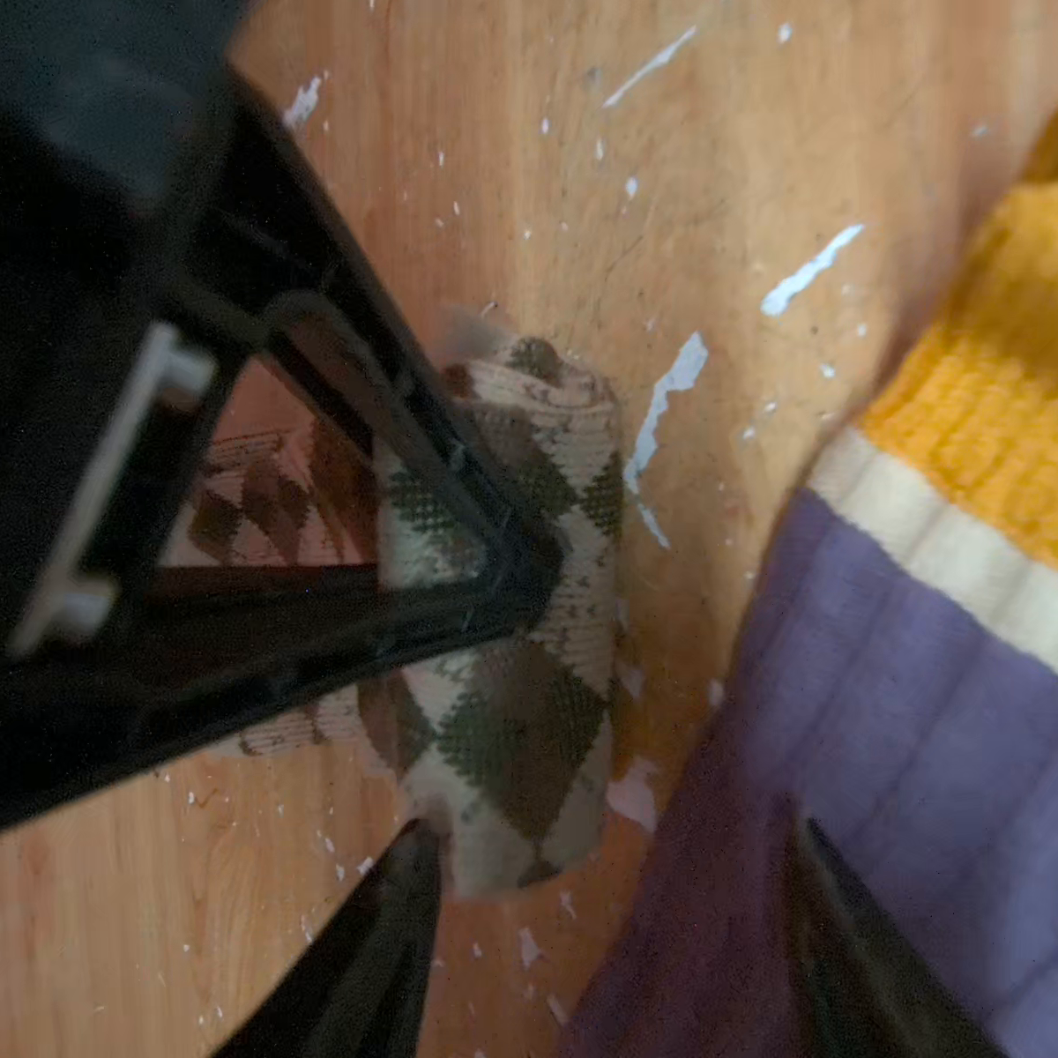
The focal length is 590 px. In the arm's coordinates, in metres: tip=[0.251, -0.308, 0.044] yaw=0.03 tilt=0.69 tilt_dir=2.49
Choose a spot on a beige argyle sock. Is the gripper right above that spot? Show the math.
Beige argyle sock: at (528, 724)
Where the gripper would land: (667, 780)
Offset right in the picture ~ -0.016 m
Offset up in the picture ~ 0.014 m
Picture right, in the arm's axes = (cos(yaw), sin(yaw)) = (cos(0.03), sin(0.03)) = (1.000, 0.030)
Picture up, in the arm's axes = (-sin(yaw), cos(yaw)) = (-0.030, 1.000)
Move = offset right * picture right + offset up * picture up = -0.016 * (1.000, 0.030) + 0.014 * (-0.030, 1.000) = (-0.016, 0.014) m
Target = tip + move = (0.251, -0.308) + (-0.016, 0.014) = (0.235, -0.294) m
Length of the move = sqrt((-0.016)**2 + 0.014**2) = 0.021 m
Lined up (within 0.02 m)? 0.021 >= 0.02, so no
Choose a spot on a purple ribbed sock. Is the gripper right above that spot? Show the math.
Purple ribbed sock: at (1024, 778)
Where the gripper would land: (667, 780)
Offset right in the picture ~ 0.056 m
Offset up in the picture ~ 0.015 m
Picture right, in the arm's axes = (cos(yaw), sin(yaw)) = (cos(0.03), sin(0.03)) = (1.000, 0.030)
Picture up, in the arm's axes = (-sin(yaw), cos(yaw)) = (-0.030, 1.000)
Move = offset right * picture right + offset up * picture up = 0.056 * (1.000, 0.030) + 0.015 * (-0.030, 1.000) = (0.056, 0.017) m
Target = tip + move = (0.251, -0.308) + (0.056, 0.017) = (0.307, -0.291) m
Length of the move = sqrt(0.056**2 + 0.017**2) = 0.059 m
Lined up (within 0.02 m)? 0.059 >= 0.02, so no
